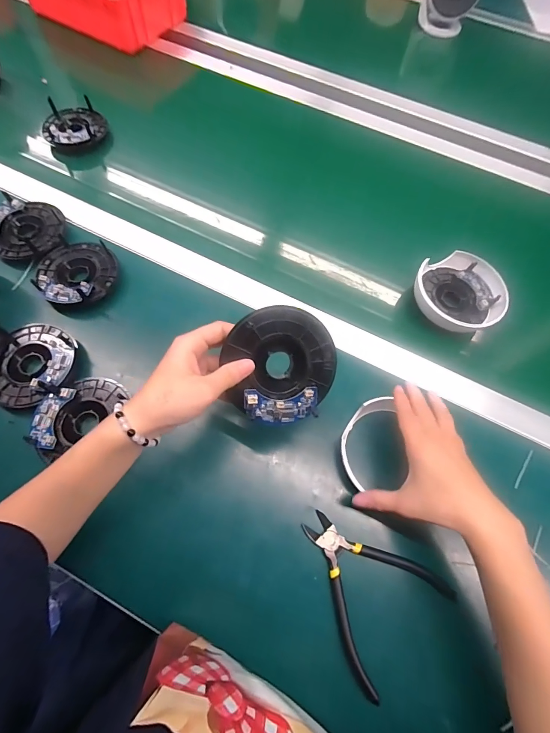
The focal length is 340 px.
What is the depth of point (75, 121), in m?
0.544
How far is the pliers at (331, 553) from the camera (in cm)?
33.1
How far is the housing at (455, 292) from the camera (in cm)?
46.1
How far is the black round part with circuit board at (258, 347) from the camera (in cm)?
30.0
